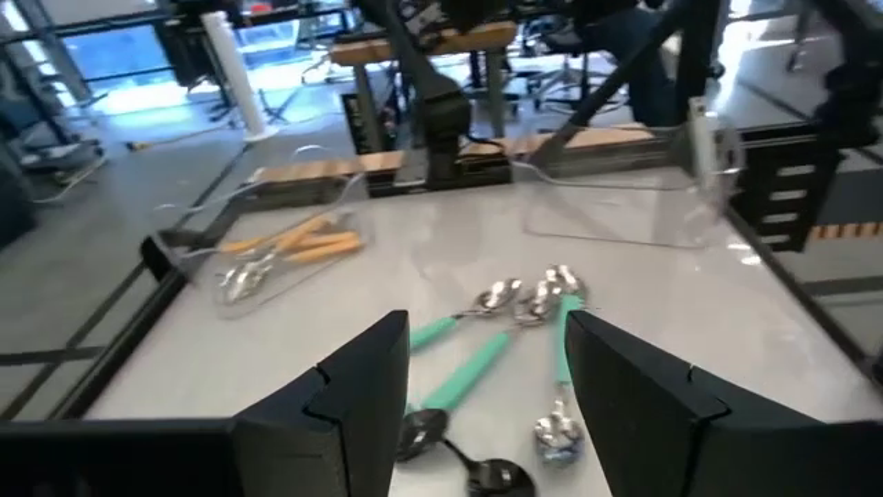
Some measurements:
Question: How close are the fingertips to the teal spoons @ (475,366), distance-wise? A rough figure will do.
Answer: roughly 315 millimetres

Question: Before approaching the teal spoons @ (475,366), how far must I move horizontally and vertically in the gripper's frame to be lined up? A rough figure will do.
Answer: right 16 millimetres, then down 184 millimetres

